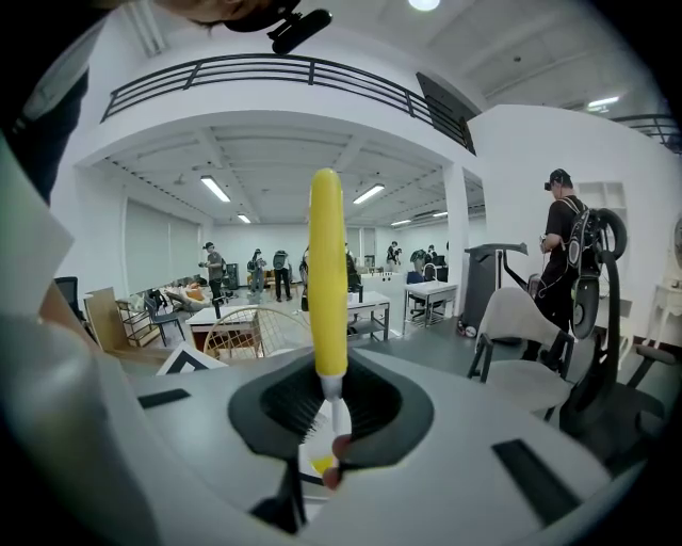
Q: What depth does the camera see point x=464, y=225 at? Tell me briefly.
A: 6.6 feet from the camera.
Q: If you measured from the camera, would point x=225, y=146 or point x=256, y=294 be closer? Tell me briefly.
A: Point x=225, y=146 is in front.
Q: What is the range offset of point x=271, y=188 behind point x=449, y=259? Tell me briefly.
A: Looks like 3.6 feet.
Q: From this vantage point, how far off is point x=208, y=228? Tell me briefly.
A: I'd estimate 15.4 feet.
